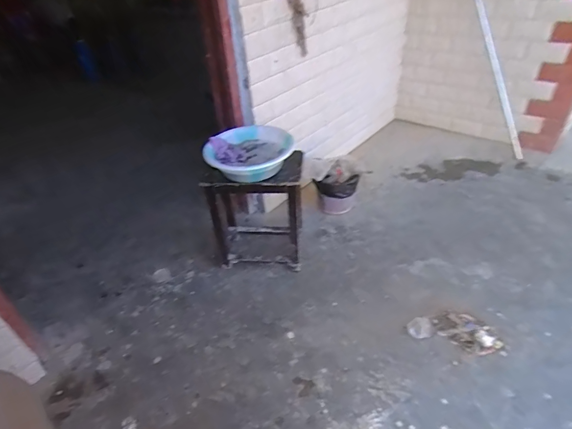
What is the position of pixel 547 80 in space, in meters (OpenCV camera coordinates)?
(1.422, -0.734, 2.118)

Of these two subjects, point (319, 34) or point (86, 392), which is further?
point (319, 34)

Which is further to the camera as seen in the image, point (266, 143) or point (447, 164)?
point (447, 164)

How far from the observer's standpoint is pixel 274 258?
1.63 metres

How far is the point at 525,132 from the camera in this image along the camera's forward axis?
2.26 metres

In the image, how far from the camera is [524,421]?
45.49 inches

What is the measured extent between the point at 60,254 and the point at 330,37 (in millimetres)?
1637

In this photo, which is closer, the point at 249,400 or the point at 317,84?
the point at 249,400

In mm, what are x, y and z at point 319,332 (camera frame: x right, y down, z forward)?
(123, 443, 1396)

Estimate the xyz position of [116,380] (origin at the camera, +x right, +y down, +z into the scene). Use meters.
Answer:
(-0.582, 0.569, 1.220)

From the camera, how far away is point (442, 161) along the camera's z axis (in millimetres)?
2320

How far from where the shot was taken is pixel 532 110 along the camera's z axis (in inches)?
87.50

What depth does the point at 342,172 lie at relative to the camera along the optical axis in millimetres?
1788

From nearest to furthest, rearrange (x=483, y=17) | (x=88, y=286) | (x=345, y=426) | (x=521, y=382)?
(x=345, y=426) < (x=521, y=382) < (x=88, y=286) < (x=483, y=17)

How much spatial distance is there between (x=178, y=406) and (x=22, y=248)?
1.11m

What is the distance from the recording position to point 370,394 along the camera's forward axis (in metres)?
1.21

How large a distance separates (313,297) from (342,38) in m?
1.31

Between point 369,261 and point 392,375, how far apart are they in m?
0.52

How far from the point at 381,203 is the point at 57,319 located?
1.65 metres

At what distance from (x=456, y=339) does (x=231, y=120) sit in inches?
52.29

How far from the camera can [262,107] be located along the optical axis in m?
1.63

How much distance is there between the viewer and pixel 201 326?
4.620 feet

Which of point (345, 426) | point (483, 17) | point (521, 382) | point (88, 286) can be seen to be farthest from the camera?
point (483, 17)
